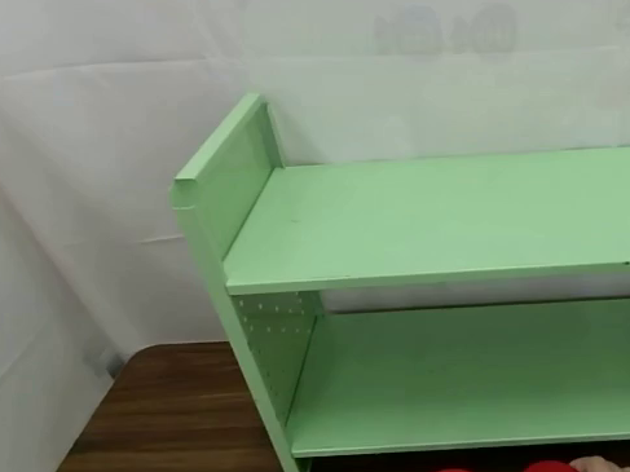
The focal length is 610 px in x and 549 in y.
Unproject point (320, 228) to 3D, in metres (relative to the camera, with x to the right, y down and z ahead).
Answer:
(0.005, -0.006, 0.481)

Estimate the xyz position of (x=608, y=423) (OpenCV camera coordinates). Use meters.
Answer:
(0.252, 0.183, 0.488)

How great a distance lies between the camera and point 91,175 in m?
0.661

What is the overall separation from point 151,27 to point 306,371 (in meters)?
0.372

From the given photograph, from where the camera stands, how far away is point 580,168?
0.499 meters

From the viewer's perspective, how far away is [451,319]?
26.56 inches

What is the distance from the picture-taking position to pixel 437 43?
0.486 metres

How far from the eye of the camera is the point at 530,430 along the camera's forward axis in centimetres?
50.3

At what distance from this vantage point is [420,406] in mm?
553

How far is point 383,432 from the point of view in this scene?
21.23 inches

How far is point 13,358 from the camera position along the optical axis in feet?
2.101

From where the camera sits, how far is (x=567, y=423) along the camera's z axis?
19.63 inches

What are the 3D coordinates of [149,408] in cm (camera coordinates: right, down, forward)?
(-17.7, 21.3, 74.1)
